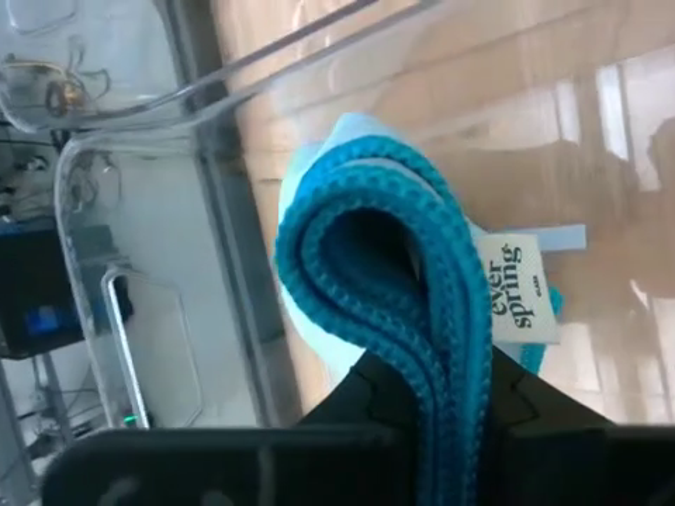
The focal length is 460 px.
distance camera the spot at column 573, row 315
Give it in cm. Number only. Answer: 16.1
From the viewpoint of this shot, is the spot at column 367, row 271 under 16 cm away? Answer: Yes.
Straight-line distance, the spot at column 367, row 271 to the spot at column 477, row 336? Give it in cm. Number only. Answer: 2.1
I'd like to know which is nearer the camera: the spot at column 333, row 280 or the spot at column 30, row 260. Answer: spot at column 333, row 280
